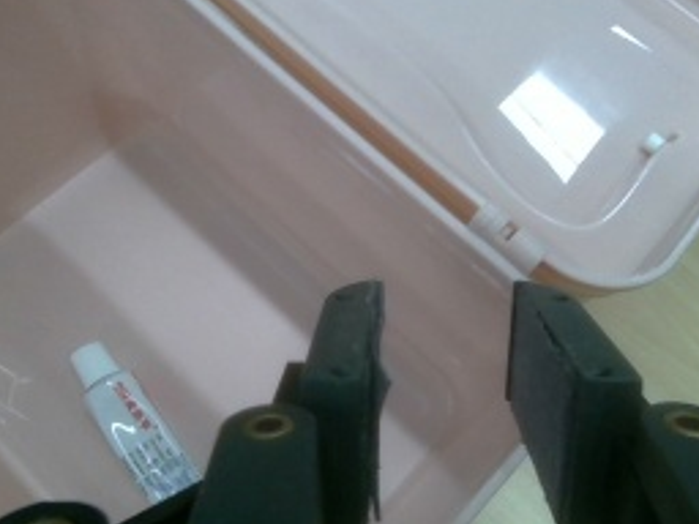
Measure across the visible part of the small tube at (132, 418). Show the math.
True size ~ 2.2 cm
Edges: (106, 435), (152, 405)
Size in the image = sqrt((152 - 106)**2 + (435 - 405)**2) = 55 px
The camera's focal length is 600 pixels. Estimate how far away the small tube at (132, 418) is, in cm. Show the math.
Depth = focal length * true size / size in the image = 600 * 2.2 / 55 = 24.0 cm
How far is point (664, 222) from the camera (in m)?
0.191
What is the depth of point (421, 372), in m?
0.259
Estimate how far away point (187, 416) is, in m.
0.250
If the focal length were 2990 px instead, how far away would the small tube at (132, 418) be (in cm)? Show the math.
Depth = focal length * true size / size in the image = 2990 * 2.2 / 55 = 119.6 cm
